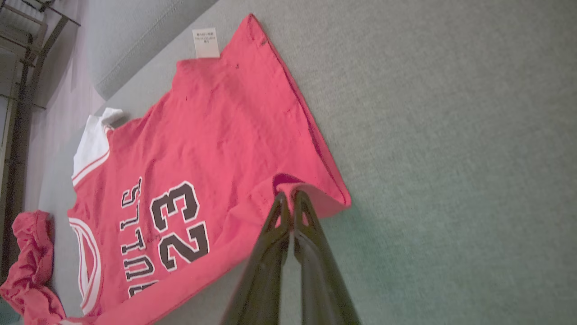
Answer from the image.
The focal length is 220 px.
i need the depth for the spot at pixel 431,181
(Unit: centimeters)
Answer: Approximately 15.5 centimeters
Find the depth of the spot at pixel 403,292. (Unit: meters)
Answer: Approximately 0.159 meters
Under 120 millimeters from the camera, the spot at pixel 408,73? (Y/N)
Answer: N
